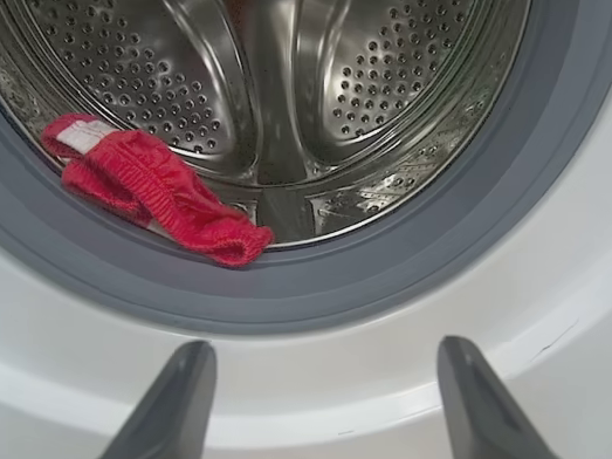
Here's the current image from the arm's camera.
Check whether the distance from the camera to pixel (109, 402) is below 50 cm. Yes or no? Yes.
How far back from the lens is pixel (414, 374)? 33.4 cm.
Tell me how far into the scene pixel (74, 169) sits, measured from the camera. 32.5 cm.
